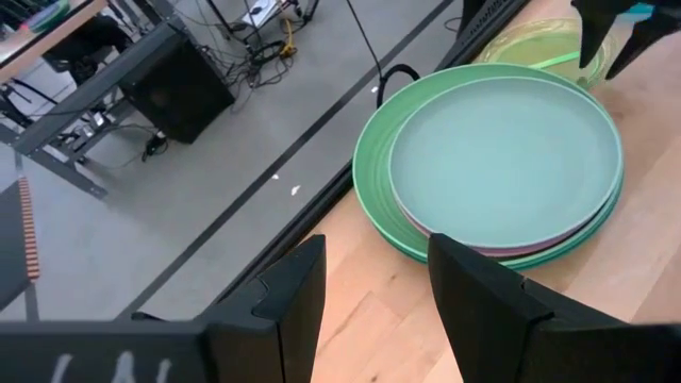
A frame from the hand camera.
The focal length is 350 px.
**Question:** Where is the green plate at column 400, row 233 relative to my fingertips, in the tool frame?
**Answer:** 1.7 inches to the right; 3.6 inches down; 7.9 inches forward.

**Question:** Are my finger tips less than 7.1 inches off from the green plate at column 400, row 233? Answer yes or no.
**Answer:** No.

